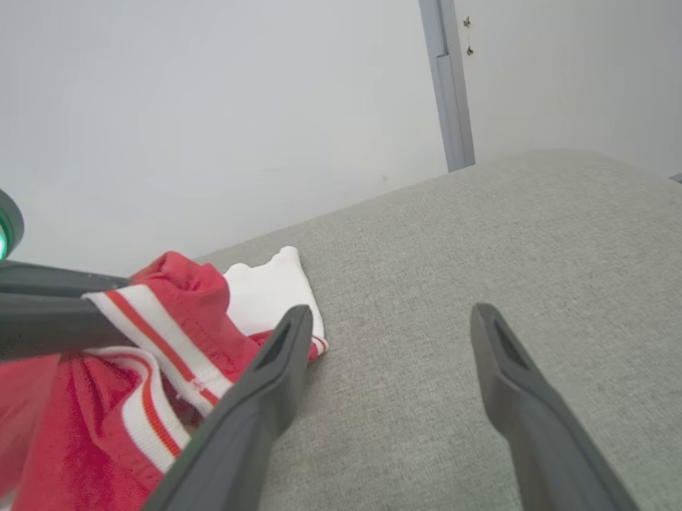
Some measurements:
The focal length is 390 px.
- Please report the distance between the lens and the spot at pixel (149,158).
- About 52 centimeters
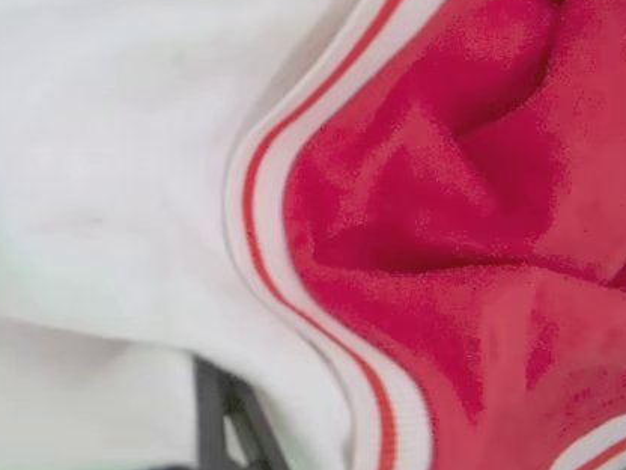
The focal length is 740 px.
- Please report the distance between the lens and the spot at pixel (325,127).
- About 14 centimeters
